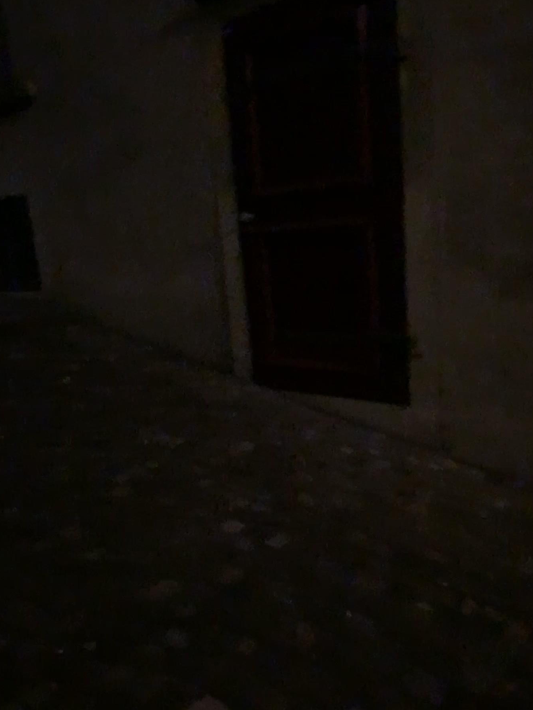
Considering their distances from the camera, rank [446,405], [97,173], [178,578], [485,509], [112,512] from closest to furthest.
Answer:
[178,578] → [112,512] → [485,509] → [446,405] → [97,173]

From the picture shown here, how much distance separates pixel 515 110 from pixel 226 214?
1.61 m

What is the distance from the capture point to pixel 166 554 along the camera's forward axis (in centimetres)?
209

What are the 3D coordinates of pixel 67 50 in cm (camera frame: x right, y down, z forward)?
(-132, -203, 411)

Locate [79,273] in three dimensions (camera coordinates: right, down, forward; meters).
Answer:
(-1.38, -0.60, 4.56)

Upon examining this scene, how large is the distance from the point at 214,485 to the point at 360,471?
26.5 inches

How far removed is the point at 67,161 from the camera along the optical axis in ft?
14.3

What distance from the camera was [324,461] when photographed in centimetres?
285

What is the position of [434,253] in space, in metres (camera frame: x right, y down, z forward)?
(0.75, -0.46, 2.80)

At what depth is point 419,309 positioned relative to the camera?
2899 mm

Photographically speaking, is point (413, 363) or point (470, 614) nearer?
point (470, 614)

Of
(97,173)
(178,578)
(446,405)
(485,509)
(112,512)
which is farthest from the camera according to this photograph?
(97,173)

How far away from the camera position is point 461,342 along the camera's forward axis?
9.19ft

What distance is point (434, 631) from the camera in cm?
190

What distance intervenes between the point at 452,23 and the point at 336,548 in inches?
83.5

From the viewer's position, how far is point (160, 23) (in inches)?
139

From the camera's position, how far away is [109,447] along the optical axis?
2.81 metres

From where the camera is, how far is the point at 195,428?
121 inches

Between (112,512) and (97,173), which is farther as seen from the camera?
(97,173)

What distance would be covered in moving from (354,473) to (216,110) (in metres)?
2.08

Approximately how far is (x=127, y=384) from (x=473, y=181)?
2.10m

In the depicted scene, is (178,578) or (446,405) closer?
(178,578)

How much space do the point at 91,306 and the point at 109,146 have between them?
1.16 metres
